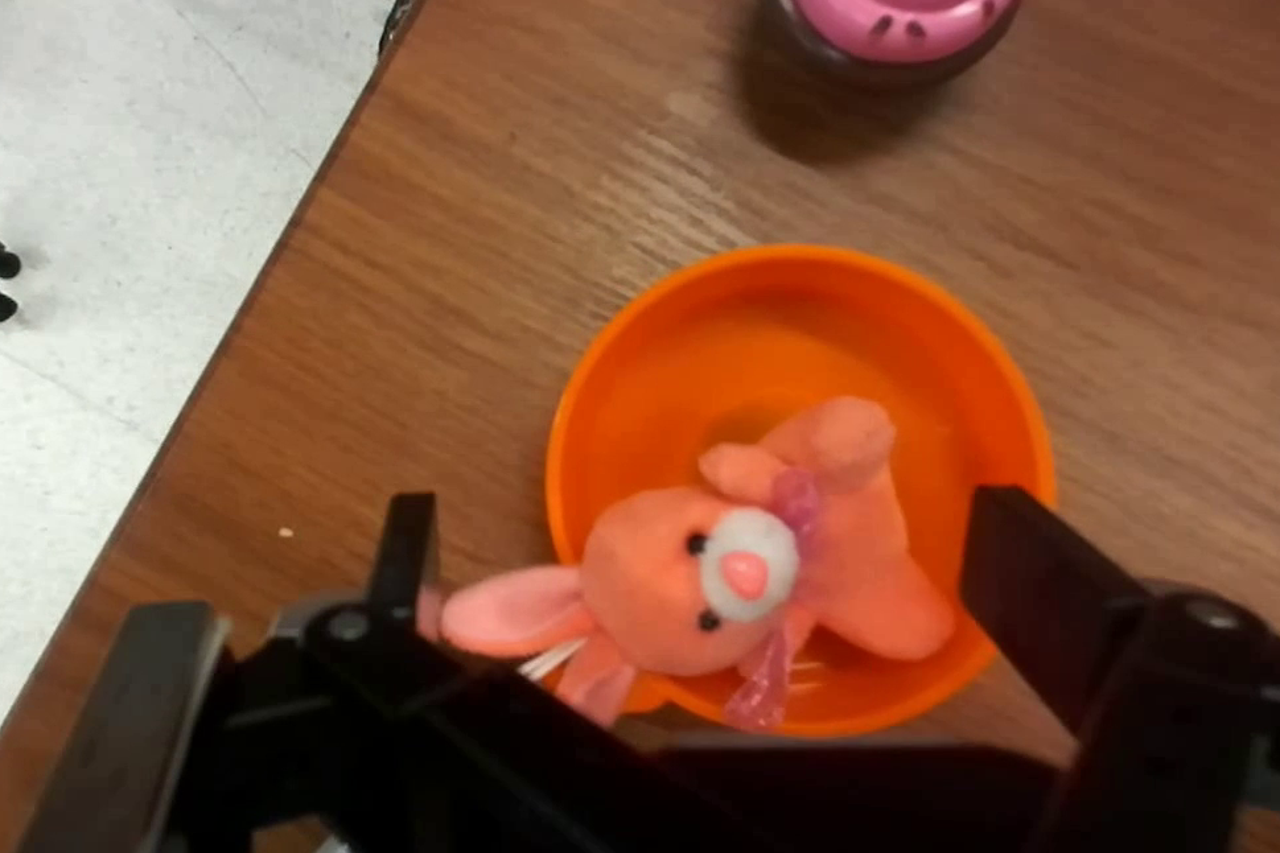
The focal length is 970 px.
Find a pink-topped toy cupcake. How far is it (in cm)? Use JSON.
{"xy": [897, 12], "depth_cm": 17.4}
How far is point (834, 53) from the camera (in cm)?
18.5
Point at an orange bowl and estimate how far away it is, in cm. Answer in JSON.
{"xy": [786, 325], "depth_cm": 19.8}
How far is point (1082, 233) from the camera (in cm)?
20.8
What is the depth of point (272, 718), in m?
0.11
